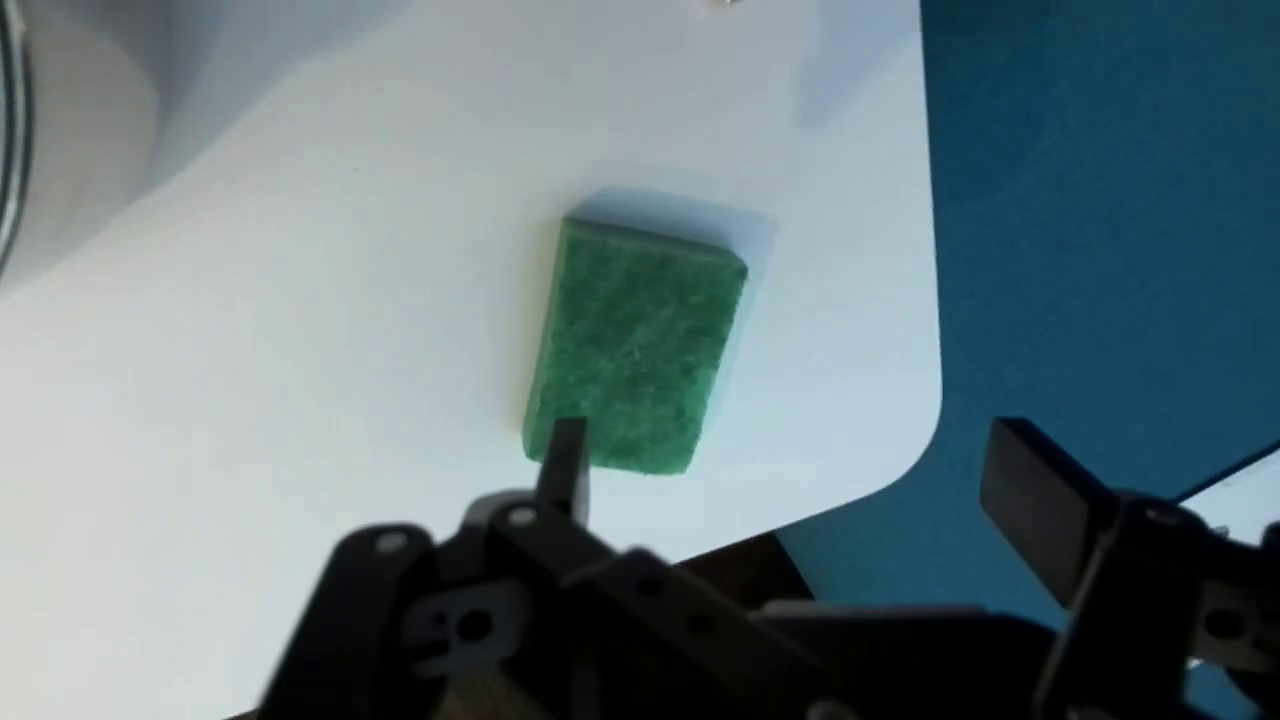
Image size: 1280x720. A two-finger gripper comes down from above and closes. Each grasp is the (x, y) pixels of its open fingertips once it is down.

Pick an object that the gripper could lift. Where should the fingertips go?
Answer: [[509, 333], [732, 363]]

